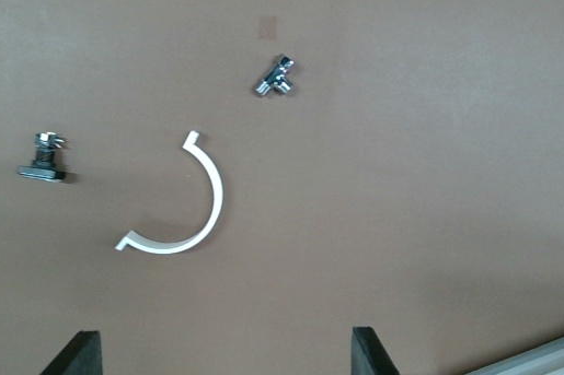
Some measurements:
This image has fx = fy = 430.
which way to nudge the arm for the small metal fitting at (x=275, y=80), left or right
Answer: Right.
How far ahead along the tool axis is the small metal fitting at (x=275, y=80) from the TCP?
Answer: The small metal fitting at (x=275, y=80) is 40.1 centimeters ahead.
